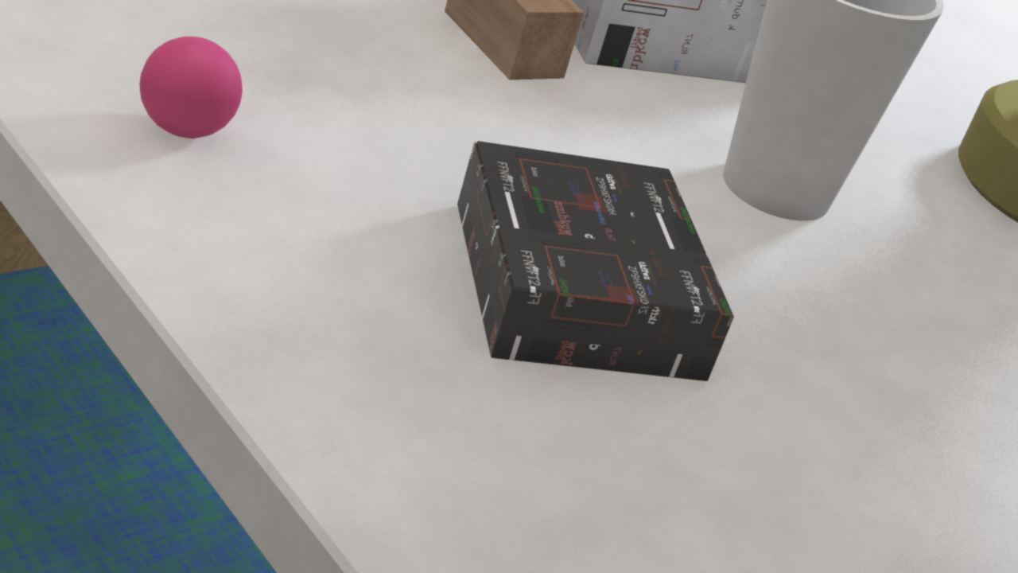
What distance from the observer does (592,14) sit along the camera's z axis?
689 millimetres

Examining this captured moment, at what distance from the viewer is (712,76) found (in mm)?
715

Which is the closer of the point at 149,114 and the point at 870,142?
the point at 149,114

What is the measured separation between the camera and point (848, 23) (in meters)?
0.56

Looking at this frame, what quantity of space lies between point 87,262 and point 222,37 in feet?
0.54

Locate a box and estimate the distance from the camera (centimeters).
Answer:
[589, 264], 49.9 centimeters

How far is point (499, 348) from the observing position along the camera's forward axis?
49.0 cm

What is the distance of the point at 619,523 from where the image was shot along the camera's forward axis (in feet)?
1.45

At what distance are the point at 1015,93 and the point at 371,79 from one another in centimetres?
29.8

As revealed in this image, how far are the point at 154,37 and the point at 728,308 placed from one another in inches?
10.48

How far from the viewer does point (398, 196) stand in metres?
0.56

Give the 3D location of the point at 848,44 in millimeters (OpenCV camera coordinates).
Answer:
(127, -90, 569)

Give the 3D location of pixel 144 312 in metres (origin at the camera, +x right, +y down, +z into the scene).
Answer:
(-0.112, 0.008, 0.470)

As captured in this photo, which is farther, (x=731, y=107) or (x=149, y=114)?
(x=731, y=107)

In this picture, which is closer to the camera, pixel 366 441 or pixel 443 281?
pixel 366 441

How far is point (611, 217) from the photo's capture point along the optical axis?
1.732 ft

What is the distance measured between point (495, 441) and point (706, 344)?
86mm

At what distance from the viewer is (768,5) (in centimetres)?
59.3
